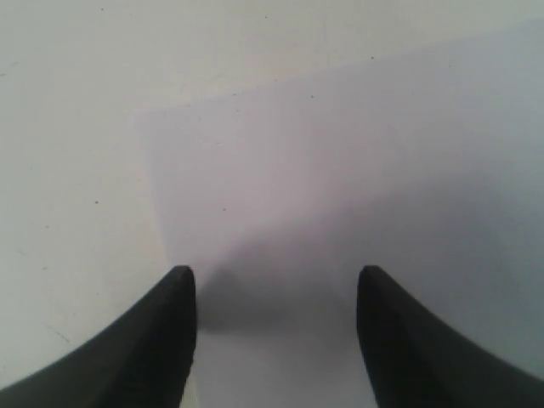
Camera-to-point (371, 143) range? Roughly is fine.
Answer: 144 mm or so.
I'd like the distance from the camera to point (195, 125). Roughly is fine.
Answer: I'd say 142 mm.
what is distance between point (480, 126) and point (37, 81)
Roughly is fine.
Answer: Around 153 mm.
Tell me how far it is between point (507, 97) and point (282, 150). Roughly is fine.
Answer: I'd say 84 mm.
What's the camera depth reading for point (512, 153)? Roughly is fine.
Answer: Looks like 146 mm.
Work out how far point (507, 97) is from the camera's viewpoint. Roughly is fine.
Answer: That's 152 mm.
